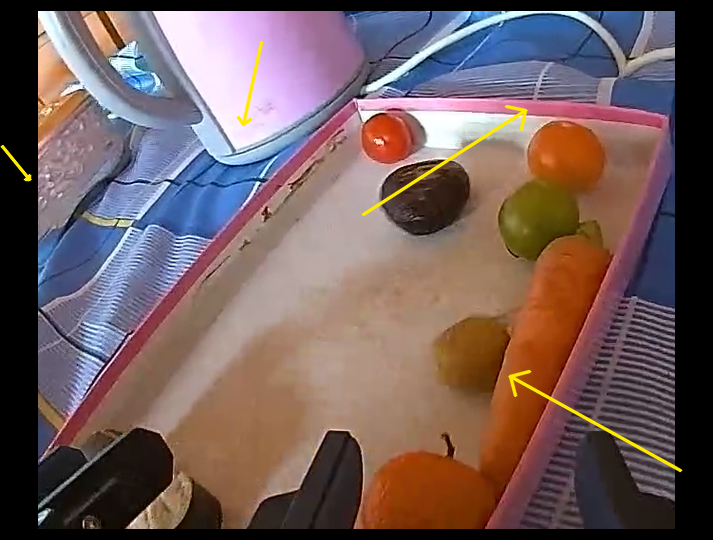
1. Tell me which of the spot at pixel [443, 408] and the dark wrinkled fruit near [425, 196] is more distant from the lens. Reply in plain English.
Of the pair the spot at pixel [443, 408] and the dark wrinkled fruit near [425, 196], the one farther out is the dark wrinkled fruit near [425, 196].
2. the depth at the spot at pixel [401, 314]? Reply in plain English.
The distance from the camera to the spot at pixel [401, 314] is 0.244 meters.
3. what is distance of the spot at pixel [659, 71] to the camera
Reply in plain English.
The picture puts the spot at pixel [659, 71] at a depth of 0.270 meters.
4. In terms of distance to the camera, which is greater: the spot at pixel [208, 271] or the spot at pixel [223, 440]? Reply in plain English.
Measured from the camera, the farther of the spot at pixel [208, 271] and the spot at pixel [223, 440] is the spot at pixel [208, 271].
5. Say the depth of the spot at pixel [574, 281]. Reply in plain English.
The spot at pixel [574, 281] sits 0.184 meters from the camera.
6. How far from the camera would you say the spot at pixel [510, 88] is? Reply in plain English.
The spot at pixel [510, 88] sits 0.316 meters from the camera.
